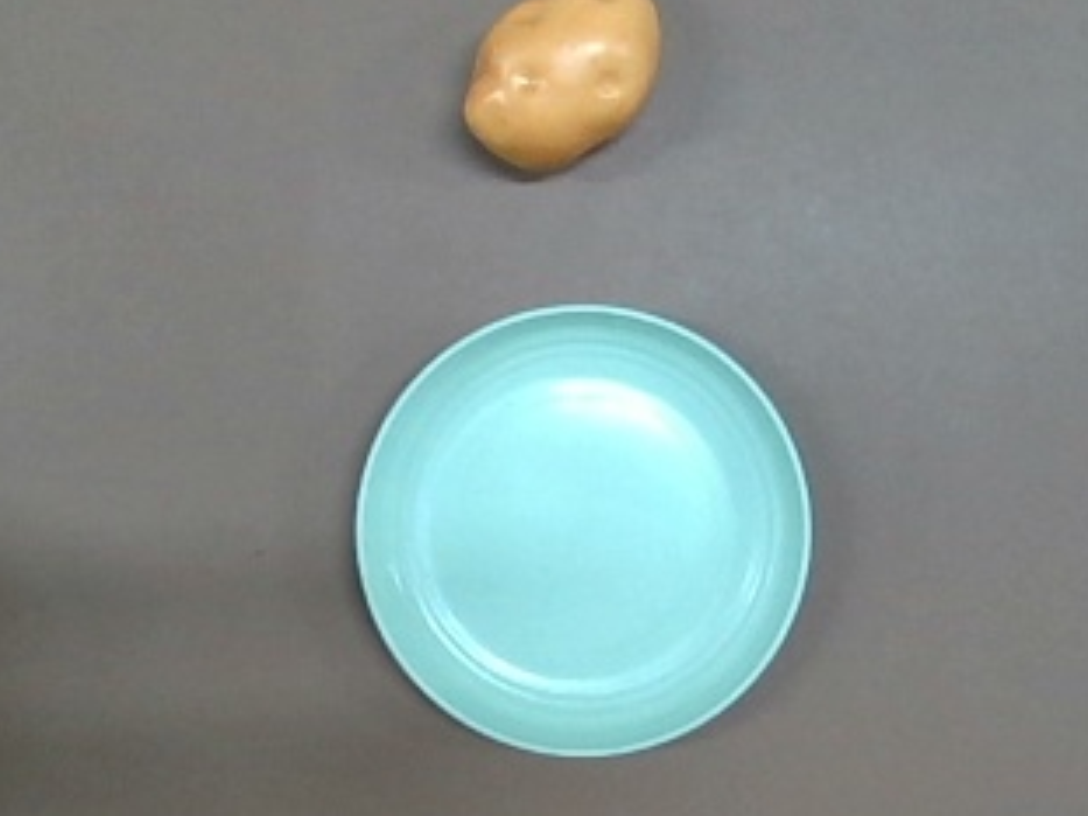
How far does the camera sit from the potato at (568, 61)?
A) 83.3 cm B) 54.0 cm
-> B
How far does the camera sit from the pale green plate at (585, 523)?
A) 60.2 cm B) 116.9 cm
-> A
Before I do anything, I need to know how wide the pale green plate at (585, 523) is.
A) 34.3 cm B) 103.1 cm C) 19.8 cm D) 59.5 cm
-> C
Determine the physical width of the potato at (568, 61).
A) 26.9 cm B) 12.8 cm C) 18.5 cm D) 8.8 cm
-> D
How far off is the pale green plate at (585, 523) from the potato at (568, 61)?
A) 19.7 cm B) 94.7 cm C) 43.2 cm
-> A
